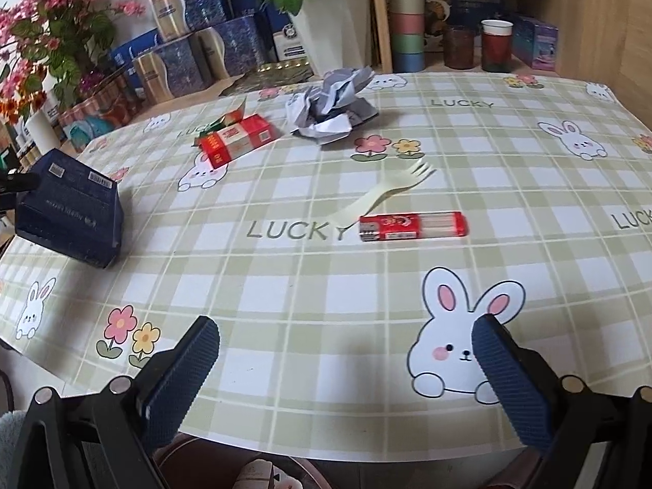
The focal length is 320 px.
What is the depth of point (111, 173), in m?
0.430
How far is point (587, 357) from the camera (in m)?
0.151
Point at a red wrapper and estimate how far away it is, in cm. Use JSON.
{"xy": [411, 227], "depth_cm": 24.0}
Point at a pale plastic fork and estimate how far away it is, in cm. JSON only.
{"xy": [381, 191], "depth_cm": 28.2}
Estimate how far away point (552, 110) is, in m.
0.377
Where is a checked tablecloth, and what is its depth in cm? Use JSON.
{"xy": [526, 190], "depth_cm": 26.6}
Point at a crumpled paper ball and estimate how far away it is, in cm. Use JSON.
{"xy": [334, 111], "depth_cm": 33.3}
